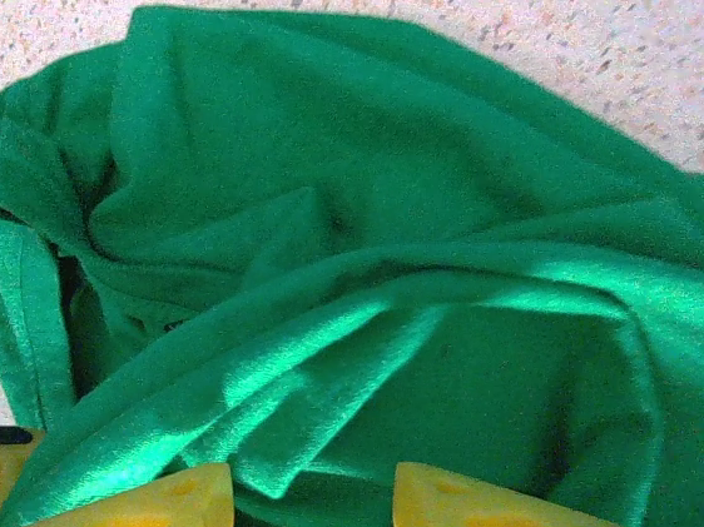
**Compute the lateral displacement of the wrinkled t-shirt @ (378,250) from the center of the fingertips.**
Roughly 1.4 centimetres right.

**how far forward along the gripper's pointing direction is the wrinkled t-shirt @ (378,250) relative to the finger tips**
3.1 centimetres more.

